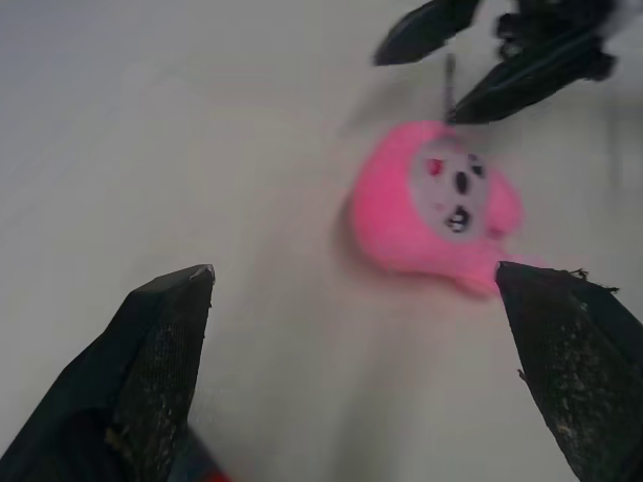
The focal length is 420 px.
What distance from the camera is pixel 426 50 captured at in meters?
0.245

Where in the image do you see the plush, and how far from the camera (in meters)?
(435, 210), 0.192 meters

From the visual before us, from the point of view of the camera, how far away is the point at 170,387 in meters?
0.074

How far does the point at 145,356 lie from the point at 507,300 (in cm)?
7.9

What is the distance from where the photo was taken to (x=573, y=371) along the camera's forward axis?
0.073m

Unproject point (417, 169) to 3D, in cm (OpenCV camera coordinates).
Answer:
(4.5, -3.4, 19.7)

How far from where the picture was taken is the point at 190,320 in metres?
0.085

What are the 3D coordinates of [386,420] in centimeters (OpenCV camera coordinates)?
(2.9, 7.9, 18.1)

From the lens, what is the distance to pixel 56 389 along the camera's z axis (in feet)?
0.195

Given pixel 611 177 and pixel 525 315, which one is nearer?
pixel 525 315

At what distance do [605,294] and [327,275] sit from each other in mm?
158

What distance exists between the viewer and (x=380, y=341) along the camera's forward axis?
20.3 cm

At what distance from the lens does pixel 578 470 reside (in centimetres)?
7.0

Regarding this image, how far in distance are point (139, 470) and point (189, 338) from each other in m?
0.026

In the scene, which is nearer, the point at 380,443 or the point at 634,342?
the point at 634,342

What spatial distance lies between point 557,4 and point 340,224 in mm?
148

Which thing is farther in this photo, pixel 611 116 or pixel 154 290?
pixel 611 116

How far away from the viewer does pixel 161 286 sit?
0.264 feet
